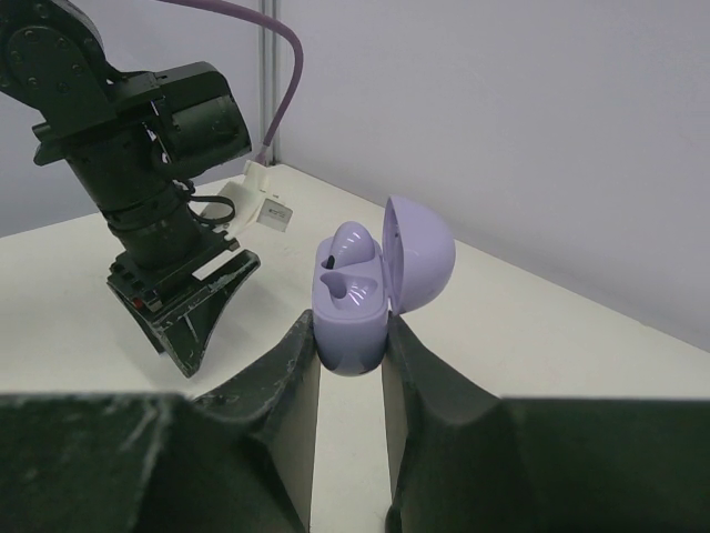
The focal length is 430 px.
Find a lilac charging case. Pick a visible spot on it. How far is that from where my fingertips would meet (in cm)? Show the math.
Where the fingertips would meet: at (352, 320), depth ≈ 14.9 cm
Lilac charging case: at (361, 278), depth ≈ 12.2 cm
Forward = object depth − fingertip depth = 12.2 − 14.9 = -2.7 cm
Right of the fingertips ≈ 0.3 cm
Down from the fingertips ≈ -1.5 cm
Total distance = √(forward² + right² + down²) = √((-2.7)² + 0.3² + (-1.5)²) = 3.1 cm
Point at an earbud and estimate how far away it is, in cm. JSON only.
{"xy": [353, 244], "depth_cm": 13.0}
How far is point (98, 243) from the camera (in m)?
0.577
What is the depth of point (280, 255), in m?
0.599
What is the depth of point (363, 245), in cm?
13.0
